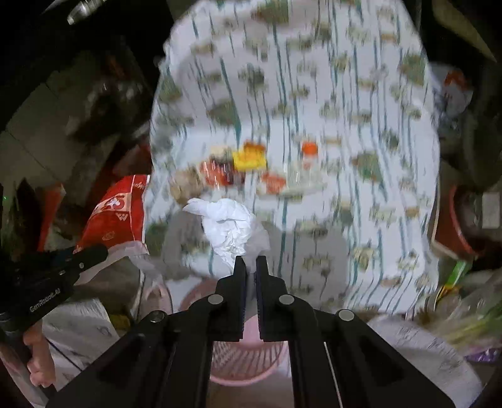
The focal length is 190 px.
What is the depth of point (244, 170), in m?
0.34
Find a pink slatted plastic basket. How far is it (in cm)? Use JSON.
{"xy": [248, 361], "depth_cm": 38.4}
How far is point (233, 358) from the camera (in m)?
0.40
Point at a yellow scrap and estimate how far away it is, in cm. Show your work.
Location: (249, 158)
Endpoints: (232, 158), (266, 154)
Size in pixels = √((266 - 232)² + (158 - 154)²) = 34 px
Real size ≈ 6.3 cm
Depth = focal length × real size / size in pixels = 190 × 6.3 / 34 = 35.2 cm
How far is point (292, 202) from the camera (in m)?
0.30
